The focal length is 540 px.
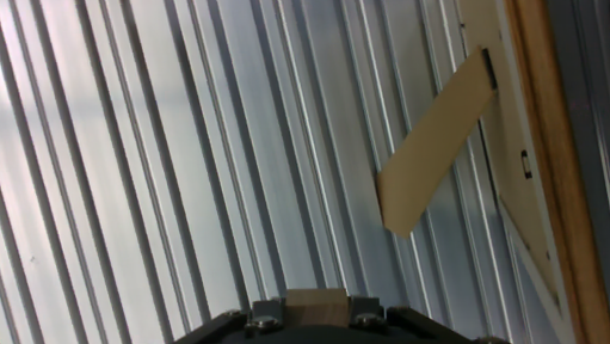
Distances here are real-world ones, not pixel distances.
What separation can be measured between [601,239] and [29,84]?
1.968ft

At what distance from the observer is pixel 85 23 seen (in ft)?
1.699

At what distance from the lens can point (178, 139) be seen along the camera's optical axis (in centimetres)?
53.3

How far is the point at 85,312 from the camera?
0.543m

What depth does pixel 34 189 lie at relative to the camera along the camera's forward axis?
529mm

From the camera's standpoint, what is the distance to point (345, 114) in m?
0.540

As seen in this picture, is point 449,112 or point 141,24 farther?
point 141,24

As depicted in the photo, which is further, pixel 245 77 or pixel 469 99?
pixel 245 77

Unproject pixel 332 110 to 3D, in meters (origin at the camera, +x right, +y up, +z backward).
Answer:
(0.028, 0.062, -0.539)

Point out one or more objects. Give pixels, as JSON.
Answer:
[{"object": "small tan wooden block", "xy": [315, 303]}]

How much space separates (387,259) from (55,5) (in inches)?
15.98

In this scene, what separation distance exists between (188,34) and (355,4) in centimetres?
16.6

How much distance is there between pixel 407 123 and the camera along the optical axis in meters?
0.543

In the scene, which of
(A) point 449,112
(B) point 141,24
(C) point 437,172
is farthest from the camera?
(B) point 141,24

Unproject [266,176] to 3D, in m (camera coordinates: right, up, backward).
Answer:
(-0.038, -0.004, -0.541)

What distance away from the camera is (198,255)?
545mm

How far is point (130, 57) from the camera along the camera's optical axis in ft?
1.717

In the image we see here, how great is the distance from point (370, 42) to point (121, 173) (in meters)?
0.277
